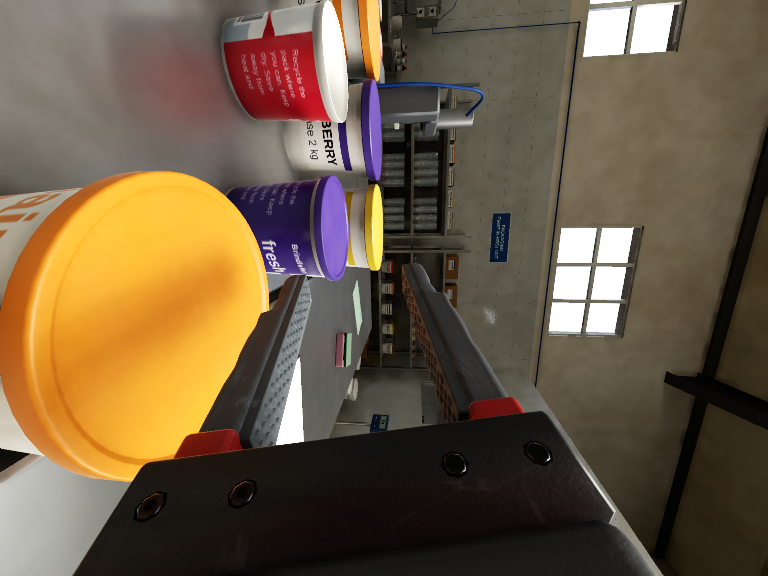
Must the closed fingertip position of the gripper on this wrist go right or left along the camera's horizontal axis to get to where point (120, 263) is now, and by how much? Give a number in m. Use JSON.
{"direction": "left", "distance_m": 0.074}

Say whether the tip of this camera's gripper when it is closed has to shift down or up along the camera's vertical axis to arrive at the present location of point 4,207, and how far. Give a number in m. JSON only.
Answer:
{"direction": "up", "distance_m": 0.025}

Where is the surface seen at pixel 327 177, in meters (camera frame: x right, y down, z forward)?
(-0.064, -0.124, 0.339)

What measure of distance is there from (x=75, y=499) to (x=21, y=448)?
15.7cm

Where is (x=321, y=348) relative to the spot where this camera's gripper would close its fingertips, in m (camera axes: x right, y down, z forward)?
(-0.135, 0.148, 0.556)

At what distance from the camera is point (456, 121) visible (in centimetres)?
91.6

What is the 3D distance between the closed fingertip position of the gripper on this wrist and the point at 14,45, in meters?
0.23

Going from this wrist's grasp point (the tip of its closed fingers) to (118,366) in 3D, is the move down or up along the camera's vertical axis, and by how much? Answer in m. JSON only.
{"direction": "down", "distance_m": 0.030}

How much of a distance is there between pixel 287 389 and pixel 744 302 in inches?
241.46

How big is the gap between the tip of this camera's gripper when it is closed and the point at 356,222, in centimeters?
36.8

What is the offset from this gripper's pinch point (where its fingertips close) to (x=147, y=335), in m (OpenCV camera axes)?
(-0.073, 0.021, -0.054)

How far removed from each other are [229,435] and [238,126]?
16.33 inches

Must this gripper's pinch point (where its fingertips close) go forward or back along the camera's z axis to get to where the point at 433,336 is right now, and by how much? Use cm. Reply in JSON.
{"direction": "back", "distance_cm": 6.3}

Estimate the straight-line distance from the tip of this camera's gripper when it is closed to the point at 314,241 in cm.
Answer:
17.3

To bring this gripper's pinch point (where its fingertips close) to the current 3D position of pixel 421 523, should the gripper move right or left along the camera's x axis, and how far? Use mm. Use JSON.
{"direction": "right", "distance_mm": 21}

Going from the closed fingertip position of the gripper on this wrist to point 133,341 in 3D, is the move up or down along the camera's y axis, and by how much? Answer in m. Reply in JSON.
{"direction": "down", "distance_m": 0.022}

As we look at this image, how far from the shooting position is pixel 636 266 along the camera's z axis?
13.605ft

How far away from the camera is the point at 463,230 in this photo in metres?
4.27

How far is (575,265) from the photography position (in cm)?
425.3

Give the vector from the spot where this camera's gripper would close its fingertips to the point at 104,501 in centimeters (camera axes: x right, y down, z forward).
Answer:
(-18.8, 15.8, 5.2)
